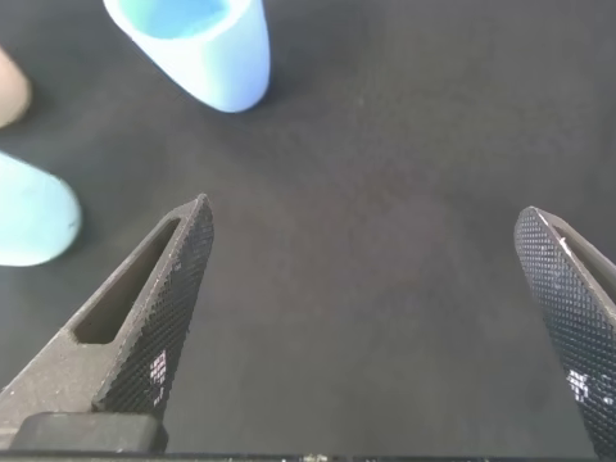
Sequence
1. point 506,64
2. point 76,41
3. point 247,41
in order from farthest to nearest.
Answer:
point 76,41 → point 506,64 → point 247,41

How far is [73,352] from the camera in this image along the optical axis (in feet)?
0.251

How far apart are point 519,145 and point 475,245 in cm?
8.0

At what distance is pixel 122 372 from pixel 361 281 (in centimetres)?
22.0

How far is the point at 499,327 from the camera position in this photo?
0.879ft

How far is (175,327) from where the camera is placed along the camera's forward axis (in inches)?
3.82

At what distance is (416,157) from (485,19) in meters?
0.123

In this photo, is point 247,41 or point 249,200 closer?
point 247,41

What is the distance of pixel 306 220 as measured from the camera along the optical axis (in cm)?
29.5

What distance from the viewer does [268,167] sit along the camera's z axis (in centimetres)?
30.5

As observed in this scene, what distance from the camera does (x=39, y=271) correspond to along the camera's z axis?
1.017 ft

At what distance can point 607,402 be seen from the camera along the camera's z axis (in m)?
0.081

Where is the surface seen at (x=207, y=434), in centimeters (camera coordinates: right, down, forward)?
(-6.6, 13.3, 27.5)

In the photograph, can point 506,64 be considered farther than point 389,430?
Yes

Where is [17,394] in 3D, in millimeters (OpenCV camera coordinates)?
(-47, 27, 70)

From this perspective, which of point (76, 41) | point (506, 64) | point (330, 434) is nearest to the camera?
point (330, 434)

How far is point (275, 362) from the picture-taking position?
0.279 m

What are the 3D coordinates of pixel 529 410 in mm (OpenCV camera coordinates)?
(143, 115, 257)

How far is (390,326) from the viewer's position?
0.276m

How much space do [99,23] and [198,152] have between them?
0.141m

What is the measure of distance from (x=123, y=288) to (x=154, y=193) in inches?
9.20

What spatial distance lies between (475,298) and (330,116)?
0.165 meters
